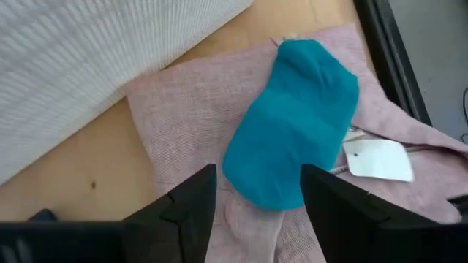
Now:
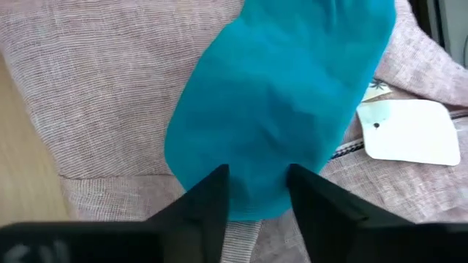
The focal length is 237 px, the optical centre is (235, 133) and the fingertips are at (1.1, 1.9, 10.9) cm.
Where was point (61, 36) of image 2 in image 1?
[165, 101]
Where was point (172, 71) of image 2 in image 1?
[224, 121]
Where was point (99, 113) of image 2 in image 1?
[183, 145]
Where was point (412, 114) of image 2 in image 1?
[379, 148]
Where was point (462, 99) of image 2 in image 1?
[412, 139]
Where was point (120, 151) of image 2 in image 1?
[194, 168]
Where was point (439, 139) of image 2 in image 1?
[398, 164]
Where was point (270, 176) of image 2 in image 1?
[291, 183]
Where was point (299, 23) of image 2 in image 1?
[302, 90]
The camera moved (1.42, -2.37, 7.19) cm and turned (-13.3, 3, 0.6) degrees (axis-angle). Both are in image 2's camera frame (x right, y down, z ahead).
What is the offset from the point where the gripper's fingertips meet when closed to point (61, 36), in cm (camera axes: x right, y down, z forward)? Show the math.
In image 1: (165, 101)
Lens distortion: small
Corrected for the turn = (165, 101) rotated by (13.3, -3, -0.6) degrees = (146, 42)
Parallax in x = 146 - 61 = 85 px
Pixels from centre = 146 - 235 = -89 px
Depth = (focal length * move right - pixels from centre * move ahead) / parallax = (237 * 1.42 - (-89) * 7.19) / 85 = (336.54 - (-639.91)) / 85 = 976.45 / 85 = 11.5 cm
Right of the camera = (x - centre x) * depth / focal length = (61 - 235) * 11.5 / 237 = -8.4 cm
Down from the camera = (y - centre y) * depth / focal length = (36 - 133) * 11.5 / 237 = -4.7 cm
Offset = (right, down, depth) - fingertips = (-8.4, -4.7, 11.5) - (1.1, 1.9, 10.9) = (-9.5, -6.6, 0.6) cm
Would the fingertips close on that exact spot? no
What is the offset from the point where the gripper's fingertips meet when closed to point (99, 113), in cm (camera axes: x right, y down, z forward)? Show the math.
In image 1: (183, 145)
Lens distortion: small
Corrected for the turn = (183, 145) rotated by (13.3, -3, -0.6) degrees = (169, 90)
Parallax in x = 169 - 99 = 70 px
Pixels from centre = 169 - 235 = -66 px
Depth = (focal length * move right - pixels from centre * move ahead) / parallax = (237 * 1.42 - (-66) * 7.19) / 70 = (336.54 - (-474.54)) / 70 = 811.08 / 70 = 11.6 cm
Right of the camera = (x - centre x) * depth / focal length = (99 - 235) * 11.6 / 237 = -6.7 cm
Down from the camera = (y - centre y) * depth / focal length = (113 - 133) * 11.6 / 237 = -1.0 cm
Offset = (right, down, depth) - fingertips = (-6.7, -1.0, 11.6) - (1.1, 1.9, 10.9) = (-7.8, -2.9, 0.7) cm
Would the fingertips close on that exact spot? no
